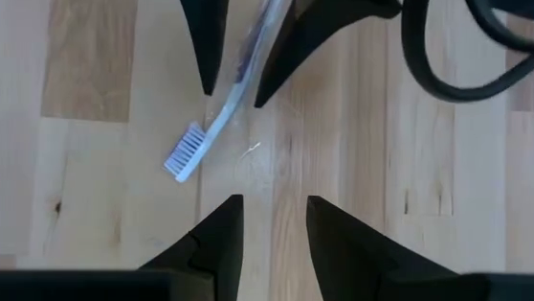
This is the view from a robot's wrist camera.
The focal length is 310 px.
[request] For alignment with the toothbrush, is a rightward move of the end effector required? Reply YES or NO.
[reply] NO
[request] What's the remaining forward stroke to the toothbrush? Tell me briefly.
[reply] 7.2 cm from the fingertips.
